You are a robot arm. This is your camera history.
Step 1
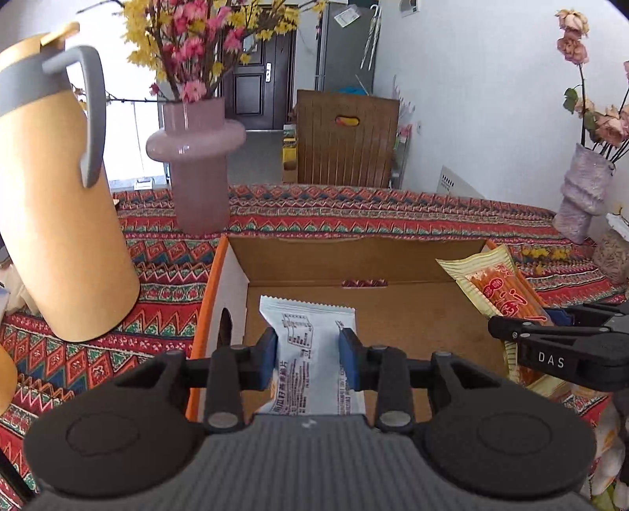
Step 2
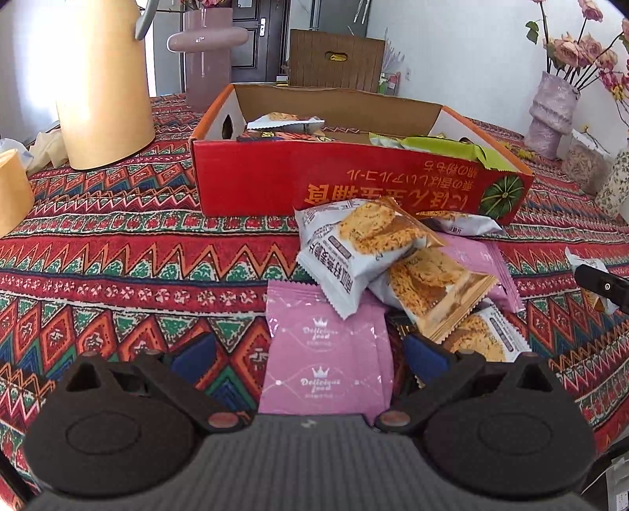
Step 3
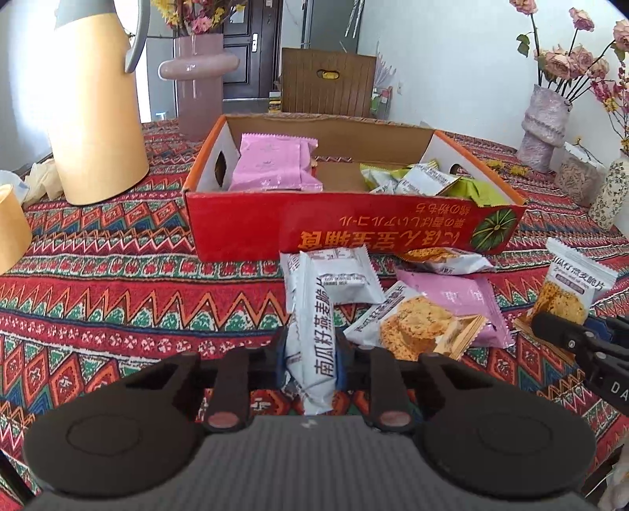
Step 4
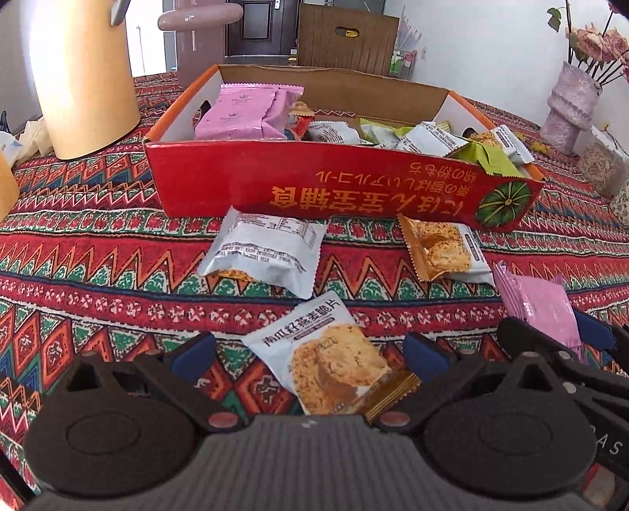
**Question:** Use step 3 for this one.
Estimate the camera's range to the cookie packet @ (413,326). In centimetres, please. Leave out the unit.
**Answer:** 16.7

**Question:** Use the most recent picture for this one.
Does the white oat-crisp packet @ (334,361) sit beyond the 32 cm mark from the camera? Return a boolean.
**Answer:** false

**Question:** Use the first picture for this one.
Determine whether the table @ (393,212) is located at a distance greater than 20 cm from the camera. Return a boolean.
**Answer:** true

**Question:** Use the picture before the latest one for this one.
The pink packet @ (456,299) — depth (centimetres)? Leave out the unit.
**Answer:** 20.9

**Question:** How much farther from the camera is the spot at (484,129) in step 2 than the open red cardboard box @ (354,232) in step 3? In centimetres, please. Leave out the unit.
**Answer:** 38.0

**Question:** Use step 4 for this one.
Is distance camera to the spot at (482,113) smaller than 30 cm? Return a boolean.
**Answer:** false

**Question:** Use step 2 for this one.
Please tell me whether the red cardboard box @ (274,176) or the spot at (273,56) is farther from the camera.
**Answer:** spot at (273,56)

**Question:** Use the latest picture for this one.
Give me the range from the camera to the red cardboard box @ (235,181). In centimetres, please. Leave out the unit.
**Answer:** 19.3

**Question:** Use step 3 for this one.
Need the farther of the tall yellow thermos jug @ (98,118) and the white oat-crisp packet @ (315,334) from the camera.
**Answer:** tall yellow thermos jug

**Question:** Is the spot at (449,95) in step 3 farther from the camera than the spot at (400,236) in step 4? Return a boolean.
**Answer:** true

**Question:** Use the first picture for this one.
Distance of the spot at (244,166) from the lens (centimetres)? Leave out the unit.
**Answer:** 294.0

